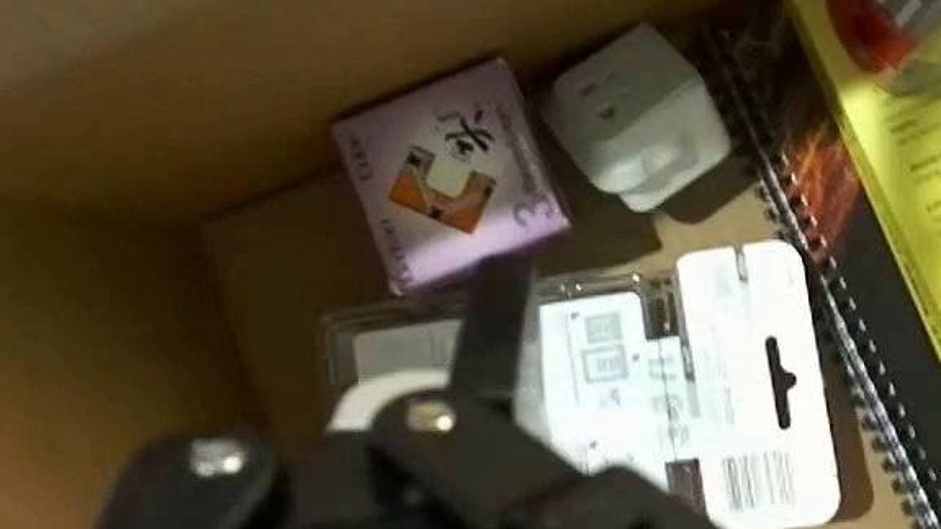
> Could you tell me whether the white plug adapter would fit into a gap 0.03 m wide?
no
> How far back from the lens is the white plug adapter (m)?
From the lens, the white plug adapter is about 0.403 m away.
